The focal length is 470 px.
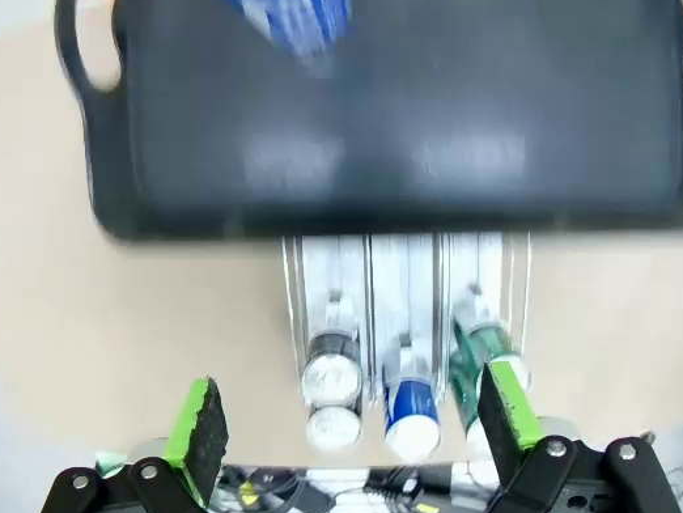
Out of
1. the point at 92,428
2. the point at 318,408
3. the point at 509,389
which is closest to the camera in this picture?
the point at 509,389

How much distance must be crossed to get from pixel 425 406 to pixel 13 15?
0.662 metres

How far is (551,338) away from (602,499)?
476 millimetres

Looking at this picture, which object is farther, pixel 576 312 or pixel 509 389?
pixel 576 312

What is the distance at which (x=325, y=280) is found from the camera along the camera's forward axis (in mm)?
503

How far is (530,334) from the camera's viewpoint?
52.0cm

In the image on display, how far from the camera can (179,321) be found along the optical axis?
0.531m

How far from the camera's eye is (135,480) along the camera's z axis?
3.63 inches

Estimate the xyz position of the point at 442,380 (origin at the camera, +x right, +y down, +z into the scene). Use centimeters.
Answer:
(11.9, 14.4, 53.4)

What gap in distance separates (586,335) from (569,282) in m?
0.078

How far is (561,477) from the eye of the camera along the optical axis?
84mm

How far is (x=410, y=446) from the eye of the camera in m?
0.401

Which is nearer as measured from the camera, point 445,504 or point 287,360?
point 287,360

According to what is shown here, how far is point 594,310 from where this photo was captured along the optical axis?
511mm

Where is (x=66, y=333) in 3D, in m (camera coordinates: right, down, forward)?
(-0.360, 0.102, 0.545)

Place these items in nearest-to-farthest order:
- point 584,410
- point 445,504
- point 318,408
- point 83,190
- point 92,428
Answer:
point 318,408, point 83,190, point 584,410, point 92,428, point 445,504

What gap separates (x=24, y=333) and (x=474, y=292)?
590mm

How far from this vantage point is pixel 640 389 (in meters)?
0.538

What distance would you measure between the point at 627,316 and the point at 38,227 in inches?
29.10

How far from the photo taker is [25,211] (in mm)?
501

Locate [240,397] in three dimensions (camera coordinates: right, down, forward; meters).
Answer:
(-0.123, 0.173, 0.556)

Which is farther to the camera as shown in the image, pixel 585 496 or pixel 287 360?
pixel 287 360

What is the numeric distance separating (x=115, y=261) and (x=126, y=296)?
4.5cm
